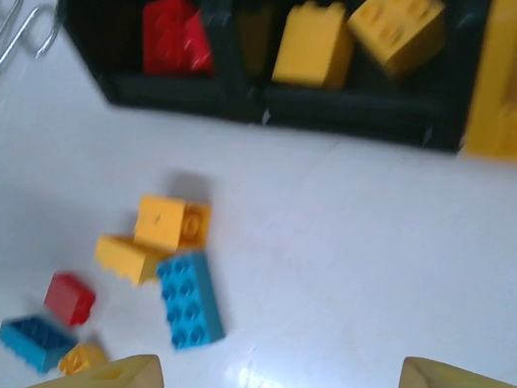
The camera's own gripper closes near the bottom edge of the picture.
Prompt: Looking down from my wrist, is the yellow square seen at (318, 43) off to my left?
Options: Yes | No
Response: No

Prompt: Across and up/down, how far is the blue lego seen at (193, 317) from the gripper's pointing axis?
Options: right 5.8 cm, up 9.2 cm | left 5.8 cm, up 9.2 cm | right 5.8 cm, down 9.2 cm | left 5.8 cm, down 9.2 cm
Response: left 5.8 cm, down 9.2 cm

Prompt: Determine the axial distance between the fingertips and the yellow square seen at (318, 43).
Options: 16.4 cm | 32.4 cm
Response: 16.4 cm

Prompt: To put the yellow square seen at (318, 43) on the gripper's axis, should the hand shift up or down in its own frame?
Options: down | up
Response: up

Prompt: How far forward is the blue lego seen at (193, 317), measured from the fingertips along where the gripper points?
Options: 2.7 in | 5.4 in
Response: 5.4 in

